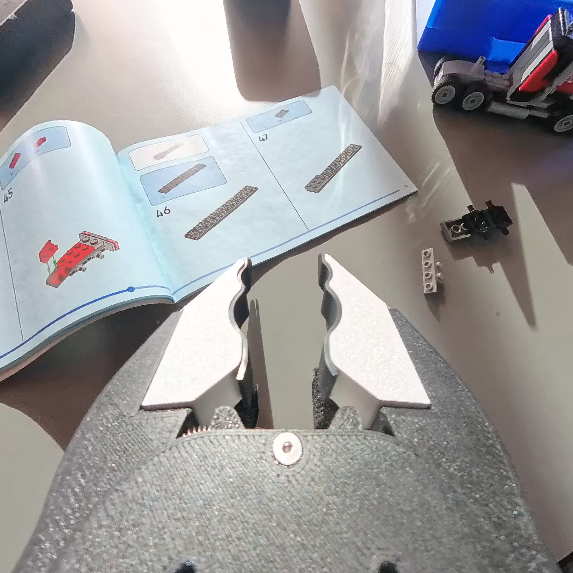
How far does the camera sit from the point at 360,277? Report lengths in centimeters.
16.5 cm
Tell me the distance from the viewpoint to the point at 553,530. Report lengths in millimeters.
127 mm
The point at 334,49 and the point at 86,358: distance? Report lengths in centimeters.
33.1 cm
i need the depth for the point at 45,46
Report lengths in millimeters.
213 mm
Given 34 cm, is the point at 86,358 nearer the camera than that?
Yes
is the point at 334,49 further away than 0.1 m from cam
Yes
